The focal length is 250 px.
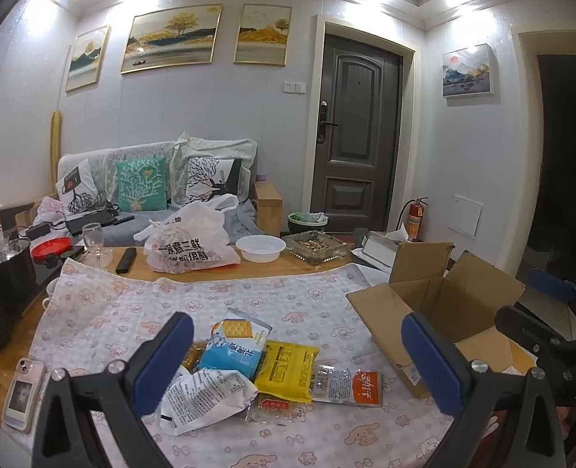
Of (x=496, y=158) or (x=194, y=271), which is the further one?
(x=496, y=158)

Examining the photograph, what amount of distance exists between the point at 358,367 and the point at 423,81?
2.602 meters

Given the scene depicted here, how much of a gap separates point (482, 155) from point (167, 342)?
2060 millimetres

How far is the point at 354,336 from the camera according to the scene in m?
0.405

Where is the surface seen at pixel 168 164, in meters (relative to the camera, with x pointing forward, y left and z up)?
(1.591, 0.871, 0.505)

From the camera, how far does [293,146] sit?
1871 millimetres

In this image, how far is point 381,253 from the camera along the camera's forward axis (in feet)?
1.987

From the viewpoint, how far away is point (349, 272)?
2.092ft

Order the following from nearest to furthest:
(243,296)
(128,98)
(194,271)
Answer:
(243,296) < (194,271) < (128,98)

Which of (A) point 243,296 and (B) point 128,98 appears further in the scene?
(B) point 128,98

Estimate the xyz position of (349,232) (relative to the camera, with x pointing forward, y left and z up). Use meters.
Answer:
(2.456, -0.628, 0.014)

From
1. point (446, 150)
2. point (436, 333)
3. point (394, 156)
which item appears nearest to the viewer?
point (436, 333)

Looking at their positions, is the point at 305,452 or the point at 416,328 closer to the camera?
the point at 416,328

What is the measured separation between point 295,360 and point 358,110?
7.556 ft

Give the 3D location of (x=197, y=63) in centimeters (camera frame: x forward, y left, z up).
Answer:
(149.2, 71.8, 133.5)

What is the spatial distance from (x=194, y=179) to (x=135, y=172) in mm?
451

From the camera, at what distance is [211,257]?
0.564 m

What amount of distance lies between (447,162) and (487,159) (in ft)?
1.470

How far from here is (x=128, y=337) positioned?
336 mm

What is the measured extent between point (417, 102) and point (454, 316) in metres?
2.309

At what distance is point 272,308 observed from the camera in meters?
0.478

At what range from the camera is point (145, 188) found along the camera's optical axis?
1.478 m

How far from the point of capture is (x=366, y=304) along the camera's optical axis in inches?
12.37
